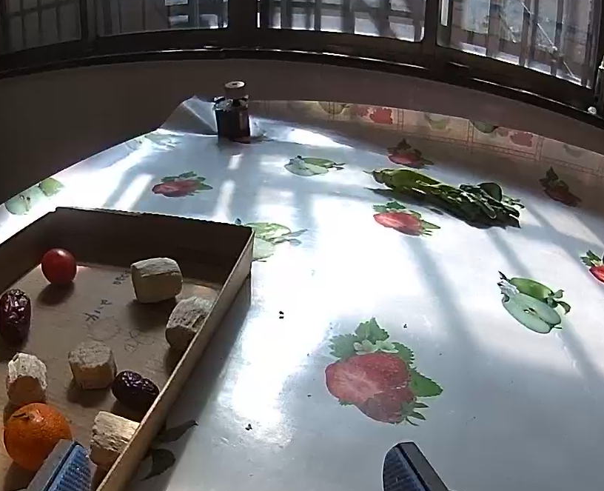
**Question:** Estimate the distance that separates the point at column 346, row 441 and the point at column 270, row 162. Report lengths in mm.
**Answer:** 483 millimeters or so.

**Question:** Give a pixel on the tray, and its distance along the optical axis in mm.
**Answer:** column 153, row 227, 377 millimeters

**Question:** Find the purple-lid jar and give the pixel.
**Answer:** I can't tell, because I don't see any purple-lid jar.

**Question:** From the dark jar at column 233, row 112, how far is the point at column 504, row 87 (mm)?
**Answer:** Looks like 931 millimeters.

